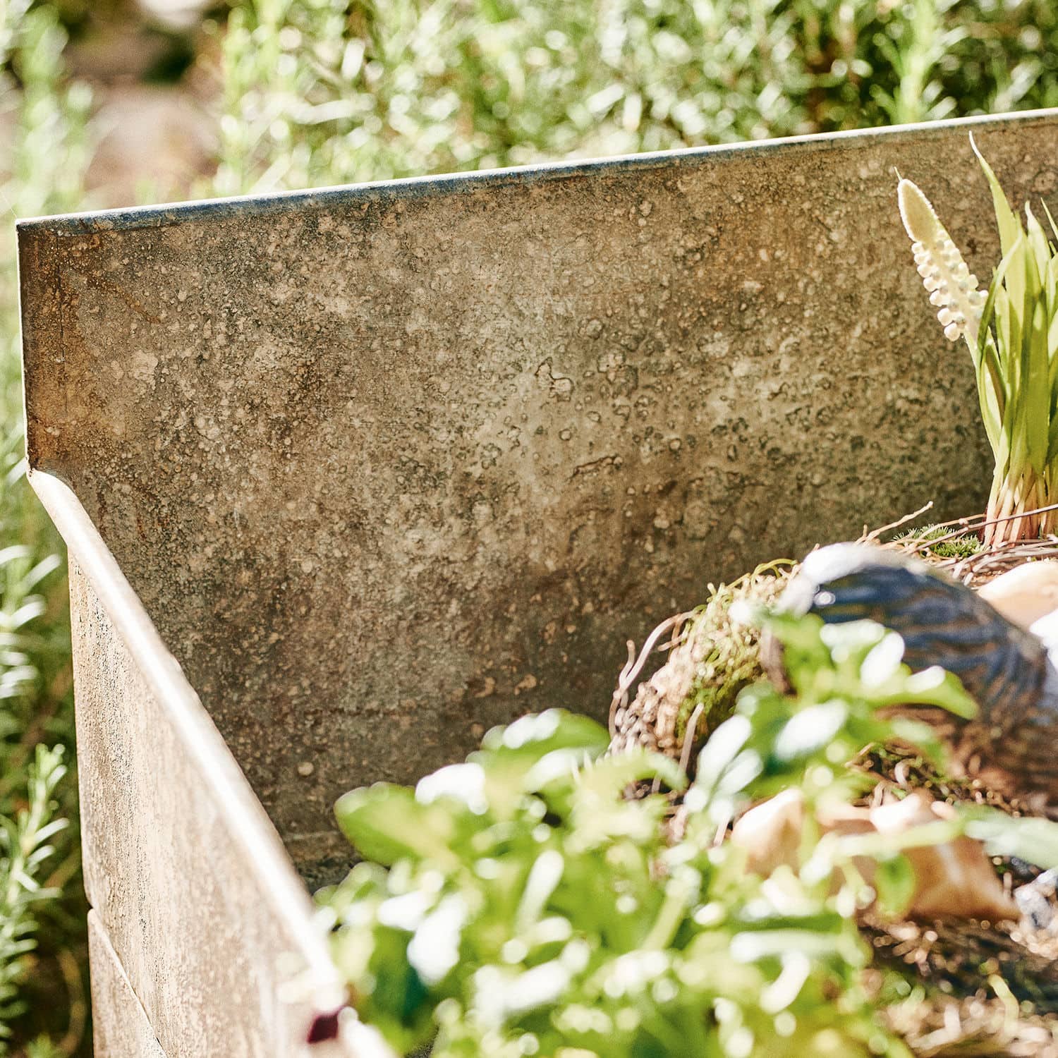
width of the white flower spike at (941, 266)? (in mm) Roughly is fine. Just the number. -> 13
Can u tell how long the white flower spike at (941, 266) is
(in mm) Roughly is fine. Just the number. -> 53
